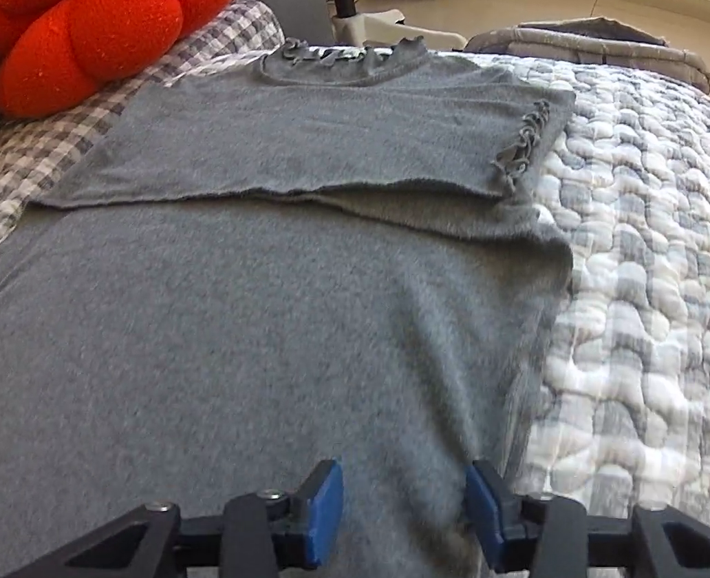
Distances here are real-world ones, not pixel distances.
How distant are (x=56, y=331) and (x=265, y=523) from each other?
8.86 inches

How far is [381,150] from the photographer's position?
0.949ft

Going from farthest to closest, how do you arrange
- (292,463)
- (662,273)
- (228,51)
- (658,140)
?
(228,51)
(658,140)
(662,273)
(292,463)

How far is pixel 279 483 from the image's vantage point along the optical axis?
17.1 centimetres

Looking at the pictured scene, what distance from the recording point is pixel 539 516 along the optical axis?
88 mm

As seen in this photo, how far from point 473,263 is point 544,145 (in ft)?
0.310

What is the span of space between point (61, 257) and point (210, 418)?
185mm

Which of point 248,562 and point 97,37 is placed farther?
point 97,37

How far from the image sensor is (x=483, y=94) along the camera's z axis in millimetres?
310

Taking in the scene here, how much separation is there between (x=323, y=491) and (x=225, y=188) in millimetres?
225

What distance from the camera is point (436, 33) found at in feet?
3.888

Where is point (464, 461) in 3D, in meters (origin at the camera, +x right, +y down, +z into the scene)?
(0.037, 0.058, 0.163)

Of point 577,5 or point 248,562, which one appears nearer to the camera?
point 248,562

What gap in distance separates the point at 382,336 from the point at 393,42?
1214mm

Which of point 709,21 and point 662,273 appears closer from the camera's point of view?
point 662,273

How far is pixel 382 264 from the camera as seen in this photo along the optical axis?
0.234 meters

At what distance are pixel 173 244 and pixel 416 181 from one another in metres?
0.137

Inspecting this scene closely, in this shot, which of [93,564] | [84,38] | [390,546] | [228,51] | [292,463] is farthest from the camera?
[228,51]

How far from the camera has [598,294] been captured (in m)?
0.202

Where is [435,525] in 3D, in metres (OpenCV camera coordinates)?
(0.025, 0.075, 0.148)

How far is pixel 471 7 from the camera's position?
5.121ft

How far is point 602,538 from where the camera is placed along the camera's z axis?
0.252 ft

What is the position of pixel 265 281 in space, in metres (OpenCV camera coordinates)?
(-0.042, -0.004, 0.240)
